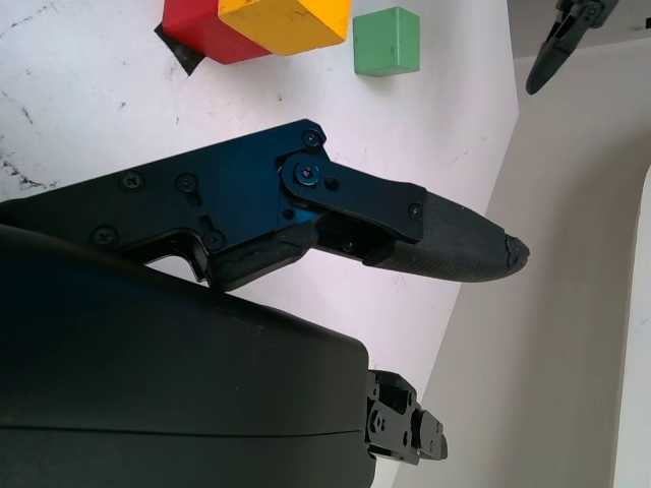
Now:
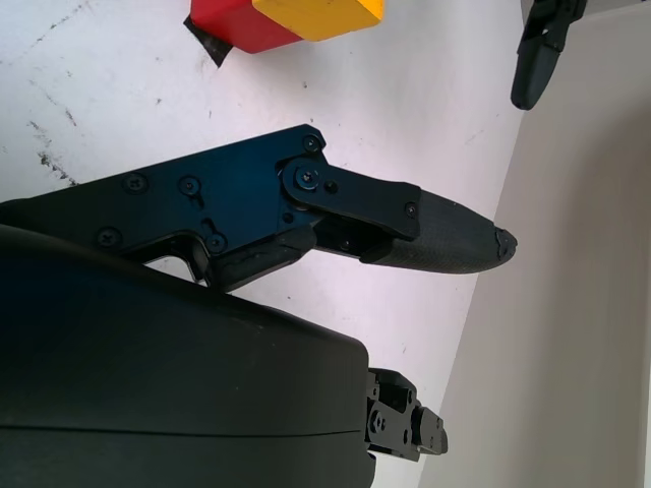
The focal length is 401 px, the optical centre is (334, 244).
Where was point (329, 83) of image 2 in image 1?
[305, 98]
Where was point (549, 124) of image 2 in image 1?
[536, 150]
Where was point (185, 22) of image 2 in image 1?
[156, 30]
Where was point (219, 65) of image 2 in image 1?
[189, 73]
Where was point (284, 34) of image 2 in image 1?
[253, 46]
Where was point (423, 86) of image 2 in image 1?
[405, 106]
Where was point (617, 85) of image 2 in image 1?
[603, 117]
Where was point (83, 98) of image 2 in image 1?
[42, 96]
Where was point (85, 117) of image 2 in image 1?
[43, 116]
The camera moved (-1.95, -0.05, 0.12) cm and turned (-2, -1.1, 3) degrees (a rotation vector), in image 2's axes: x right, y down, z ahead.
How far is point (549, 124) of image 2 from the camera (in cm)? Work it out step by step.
Same point in image 1: (536, 150)
Lens distortion: small
With the camera's turn undone = (536, 150) rotated by (2, 1.1, -3) degrees = (542, 123)
Shift in x = 542 - 549 = -7 px, too small to triangulate
Depth: about 109.2 cm
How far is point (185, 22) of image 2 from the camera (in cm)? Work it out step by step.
Same point in image 1: (156, 30)
Lens distortion: small
With the camera's turn undone = (156, 30) rotated by (2, 1.1, -3) degrees = (150, 23)
Shift in x = 150 - 185 = -35 px
Pixels from centre = 150 - 334 = -184 px
Depth = (focal length * move right - pixels from centre * move ahead) / shift = (401 * (-1.95) - (-184) * 0.12) / (-35) = (-781.95 - (-22.08)) / (-35) = -759.87 / (-35) = 21.7 cm
